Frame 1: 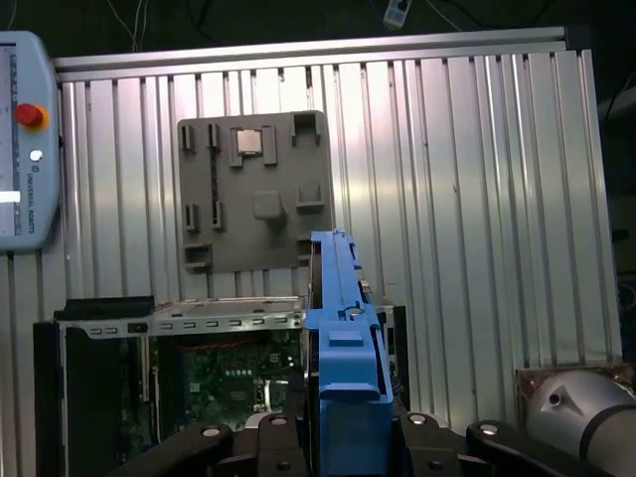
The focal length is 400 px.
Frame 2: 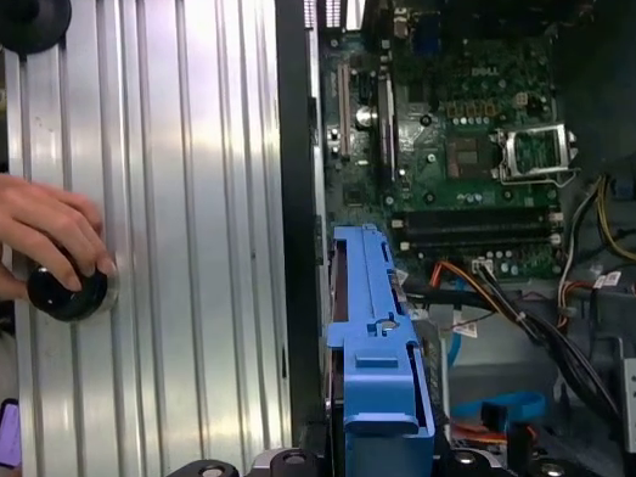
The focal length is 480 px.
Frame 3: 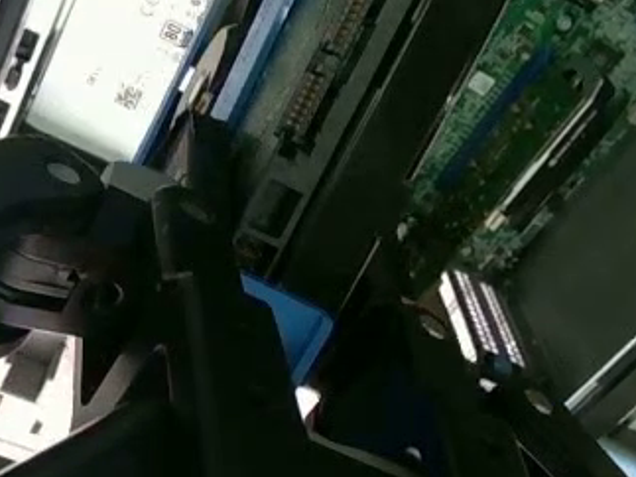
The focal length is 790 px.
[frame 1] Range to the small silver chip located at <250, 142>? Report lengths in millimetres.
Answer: 546 mm
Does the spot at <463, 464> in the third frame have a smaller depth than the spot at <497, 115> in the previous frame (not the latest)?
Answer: yep
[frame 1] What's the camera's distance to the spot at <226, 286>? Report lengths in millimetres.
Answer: 553 mm
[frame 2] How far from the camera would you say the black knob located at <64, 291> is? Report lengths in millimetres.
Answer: 421 mm
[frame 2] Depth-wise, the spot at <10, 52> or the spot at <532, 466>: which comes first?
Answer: the spot at <532, 466>
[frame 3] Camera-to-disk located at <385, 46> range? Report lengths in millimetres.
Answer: 120 mm
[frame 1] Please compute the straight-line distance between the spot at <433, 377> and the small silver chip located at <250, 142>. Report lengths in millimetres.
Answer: 418 mm
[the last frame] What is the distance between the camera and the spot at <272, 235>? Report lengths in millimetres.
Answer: 123 mm
